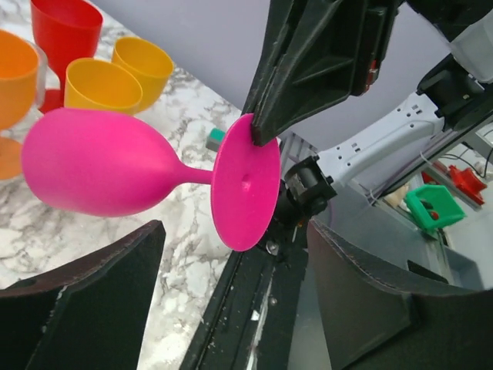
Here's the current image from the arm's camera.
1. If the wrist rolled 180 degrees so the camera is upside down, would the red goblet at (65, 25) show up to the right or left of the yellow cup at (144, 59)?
right
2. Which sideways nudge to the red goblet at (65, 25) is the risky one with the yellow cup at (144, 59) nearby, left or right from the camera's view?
right
